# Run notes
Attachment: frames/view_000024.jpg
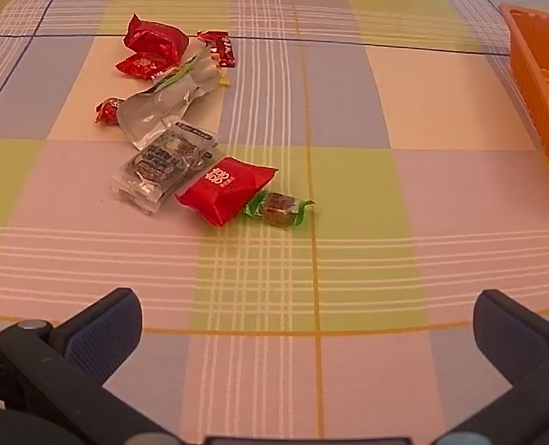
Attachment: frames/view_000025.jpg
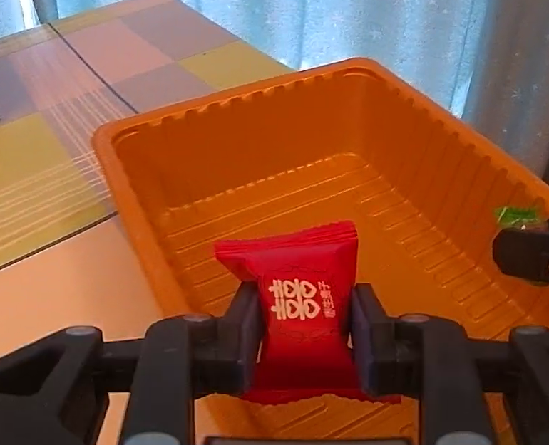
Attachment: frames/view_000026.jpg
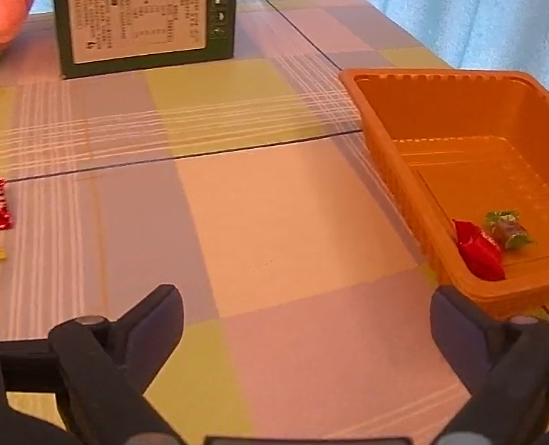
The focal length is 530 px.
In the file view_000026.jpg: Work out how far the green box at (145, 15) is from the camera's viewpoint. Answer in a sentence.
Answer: Relative to the camera, the green box at (145, 15) sits at a depth of 53.7 centimeters.
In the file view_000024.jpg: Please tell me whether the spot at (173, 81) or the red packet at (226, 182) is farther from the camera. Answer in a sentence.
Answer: Ranking the spot at (173, 81) and the red packet at (226, 182) by depth, the farther comes out as the spot at (173, 81).
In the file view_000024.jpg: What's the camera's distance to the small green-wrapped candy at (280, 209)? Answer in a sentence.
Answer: The z-distance from the camera to the small green-wrapped candy at (280, 209) is 37.3 centimeters.
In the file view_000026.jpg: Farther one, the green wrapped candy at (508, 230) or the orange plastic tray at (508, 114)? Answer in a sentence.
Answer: Given the green wrapped candy at (508, 230) and the orange plastic tray at (508, 114), the farther one from the lens is the orange plastic tray.
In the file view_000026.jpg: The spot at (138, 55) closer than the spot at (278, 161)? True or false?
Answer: false
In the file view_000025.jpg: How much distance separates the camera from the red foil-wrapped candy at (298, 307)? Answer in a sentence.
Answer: The depth at the red foil-wrapped candy at (298, 307) is 14.4 centimeters.
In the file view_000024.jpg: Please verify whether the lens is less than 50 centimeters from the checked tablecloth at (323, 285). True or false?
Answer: true
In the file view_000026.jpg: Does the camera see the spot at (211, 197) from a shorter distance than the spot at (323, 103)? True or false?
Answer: true
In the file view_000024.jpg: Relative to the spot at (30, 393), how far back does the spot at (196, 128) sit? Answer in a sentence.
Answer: With the spot at (30, 393) set to zero depth, the spot at (196, 128) sits at 33.4 centimeters.
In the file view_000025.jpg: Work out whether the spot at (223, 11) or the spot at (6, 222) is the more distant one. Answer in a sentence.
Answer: Seen from the camera, of the spot at (223, 11) and the spot at (6, 222) the further one is the spot at (223, 11).
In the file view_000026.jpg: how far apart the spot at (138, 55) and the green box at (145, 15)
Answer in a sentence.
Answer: The spot at (138, 55) and the green box at (145, 15) sit about 4.7 centimeters from each other.
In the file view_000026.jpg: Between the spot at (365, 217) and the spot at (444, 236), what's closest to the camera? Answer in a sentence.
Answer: Of the two, the spot at (365, 217) and the spot at (444, 236), the one nearest the camera is the spot at (444, 236).
